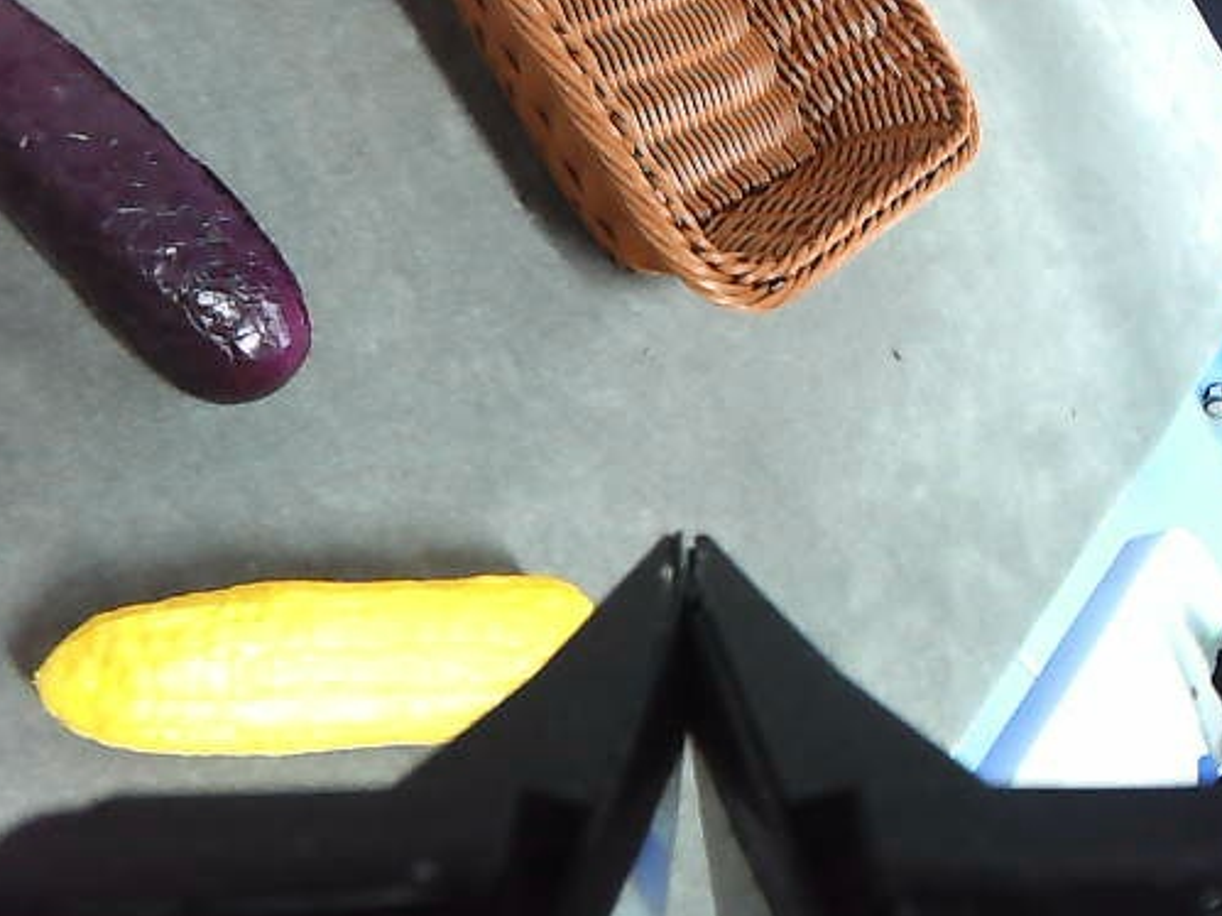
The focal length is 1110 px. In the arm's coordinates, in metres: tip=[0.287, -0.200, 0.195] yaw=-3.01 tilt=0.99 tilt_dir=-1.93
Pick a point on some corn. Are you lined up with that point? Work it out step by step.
Corn: at (312, 664)
Where the gripper would land if lowered straight down: (285, 731)
Gap right in the picture ≈ 0.002 m
Gap up in the picture ≈ 0.014 m
Picture right, in the arm's axes = (cos(yaw), sin(yaw)) = (cos(-3.01), sin(-3.01)) = (-0.991, -0.131)
Picture up, in the arm's axes = (-sin(yaw), cos(yaw)) = (0.131, -0.991)
Move = gap right × picture right + gap up × picture up = 0.002 × (-0.991, -0.131) + 0.014 × (0.131, -0.991) = (0.000, -0.014) m
Target = tip + move = (0.287, -0.200) + (0.000, -0.014) = (0.287, -0.214) m
Length of the move = √(0.000² + (-0.014)²) = 0.014 m
Lined up (within 0.02 m)? 0.014 < 0.02, so yes
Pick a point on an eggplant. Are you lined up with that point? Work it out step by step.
Eggplant: at (91, 165)
Where the gripper would land if lowered straight down: (285, 731)
Gap right in the picture ≈ -0.065 m
Gap up in the picture ≈ 0.117 m
Picture right, in the arm's axes = (cos(yaw), sin(yaw)) = (cos(-3.01), sin(-3.01)) = (-0.991, -0.131)
Picture up, in the arm's axes = (-sin(yaw), cos(yaw)) = (0.131, -0.991)
Move = gap right × picture right + gap up × picture up = -0.065 × (-0.991, -0.131) + 0.117 × (0.131, -0.991) = (0.080, -0.107) m
Target = tip + move = (0.287, -0.200) + (0.080, -0.107) = (0.367, -0.307) m
Length of the move = √(0.080² + (-0.107)²) = 0.134 m
Lined up (within 0.02 m)? 0.134 ≥ 0.02, so no
